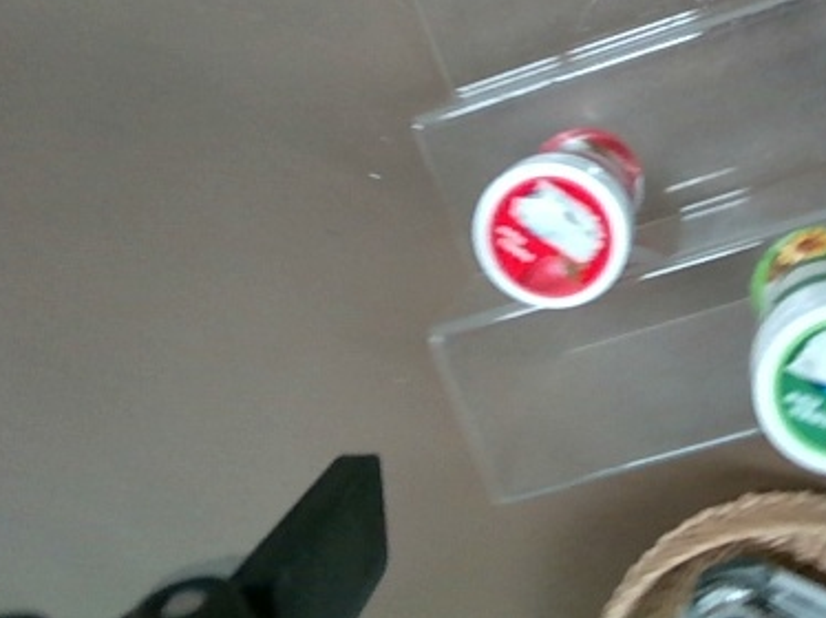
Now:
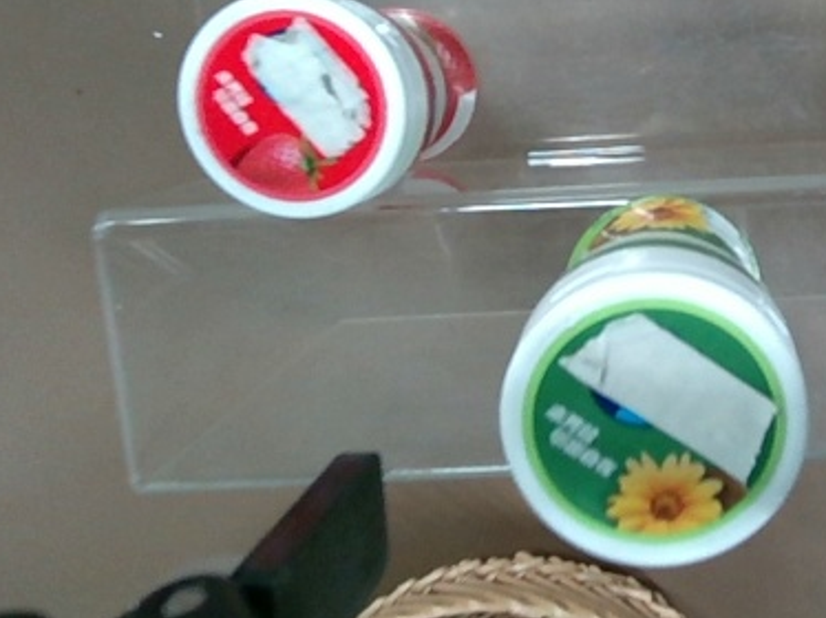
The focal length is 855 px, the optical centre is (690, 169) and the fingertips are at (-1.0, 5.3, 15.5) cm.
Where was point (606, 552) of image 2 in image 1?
out of view
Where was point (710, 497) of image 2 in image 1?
out of view
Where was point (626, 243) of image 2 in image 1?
[798, 283]
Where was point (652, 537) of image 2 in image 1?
out of view
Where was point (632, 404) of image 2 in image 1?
out of view
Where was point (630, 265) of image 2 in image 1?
[809, 303]
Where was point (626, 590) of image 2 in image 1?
out of view
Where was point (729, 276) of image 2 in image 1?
out of view
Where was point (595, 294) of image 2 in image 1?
[795, 327]
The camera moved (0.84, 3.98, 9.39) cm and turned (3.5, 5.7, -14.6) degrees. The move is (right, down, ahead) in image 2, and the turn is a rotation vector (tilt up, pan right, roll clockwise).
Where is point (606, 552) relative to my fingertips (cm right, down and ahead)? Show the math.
Match in image 1: out of view, so can't triangulate
Estimated depth ≈ 14.8 cm
Right of the camera = (x - centre x) · depth / focal length = (606 - 690) · 14.8 / 855 = -1.5 cm
Down from the camera = (y - centre y) · depth / focal length = (552 - 169) · 14.8 / 855 = 6.6 cm
From the fingertips = (right, down, depth) - fingertips = (-1.5, 6.6, 14.8) - (-1.0, 5.3, 15.5) = (-0.5, 1.3, -0.7) cm
Would the fingertips close on that exact spot? maybe
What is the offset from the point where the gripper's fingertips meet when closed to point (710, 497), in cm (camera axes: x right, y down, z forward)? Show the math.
Match in image 1: out of view, so can't triangulate
Estimated depth ≈ 14.7 cm
Right of the camera = (x - centre x) · depth / focal length = (710 - 690) · 14.7 / 855 = 0.3 cm
Down from the camera = (y - centre y) · depth / focal length = (497 - 169) · 14.7 / 855 = 5.6 cm
From the fingertips = (right, down, depth) - fingertips = (0.3, 5.6, 14.7) - (-1.0, 5.3, 15.5) = (1.3, 0.3, -0.8) cm
Would the fingertips close on that exact spot? yes
